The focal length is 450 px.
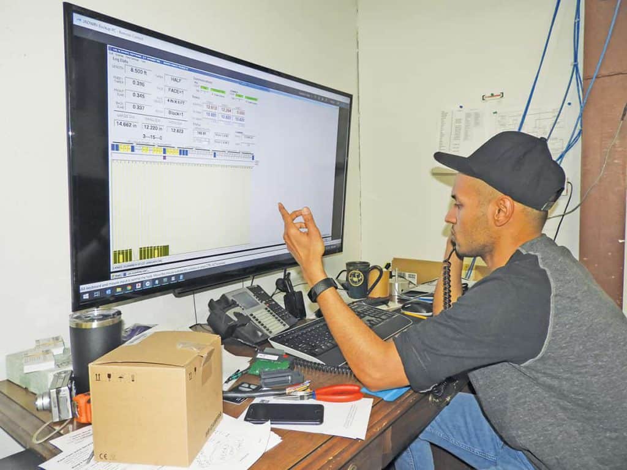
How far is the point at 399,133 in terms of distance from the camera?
2.30 meters

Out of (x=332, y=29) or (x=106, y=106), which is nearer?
(x=106, y=106)

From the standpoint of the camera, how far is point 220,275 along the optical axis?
145cm

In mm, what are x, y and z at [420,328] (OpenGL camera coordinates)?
(237, -208, -994)

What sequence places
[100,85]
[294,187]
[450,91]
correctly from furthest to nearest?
[450,91], [294,187], [100,85]

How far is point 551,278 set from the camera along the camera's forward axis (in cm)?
98

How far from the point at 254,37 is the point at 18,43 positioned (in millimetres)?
889

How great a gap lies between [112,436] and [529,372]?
0.84 m

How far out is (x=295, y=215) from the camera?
135cm

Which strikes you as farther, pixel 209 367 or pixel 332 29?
pixel 332 29

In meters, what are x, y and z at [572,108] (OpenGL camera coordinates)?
(1.07, 0.52, -1.86)

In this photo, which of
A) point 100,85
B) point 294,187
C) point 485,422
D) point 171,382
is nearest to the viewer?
point 171,382

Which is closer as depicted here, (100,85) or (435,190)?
(100,85)

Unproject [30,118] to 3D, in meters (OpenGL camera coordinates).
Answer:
(-0.71, 0.29, -1.12)

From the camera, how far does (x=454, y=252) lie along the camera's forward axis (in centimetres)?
164

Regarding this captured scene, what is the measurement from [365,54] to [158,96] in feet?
4.90

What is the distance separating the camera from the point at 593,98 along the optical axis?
1.79m

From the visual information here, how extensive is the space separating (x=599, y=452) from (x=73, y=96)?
141cm

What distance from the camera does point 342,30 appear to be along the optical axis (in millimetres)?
2297

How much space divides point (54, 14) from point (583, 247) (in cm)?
199

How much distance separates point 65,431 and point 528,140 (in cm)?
125

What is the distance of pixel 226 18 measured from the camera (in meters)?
1.65

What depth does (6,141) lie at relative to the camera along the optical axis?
108 cm
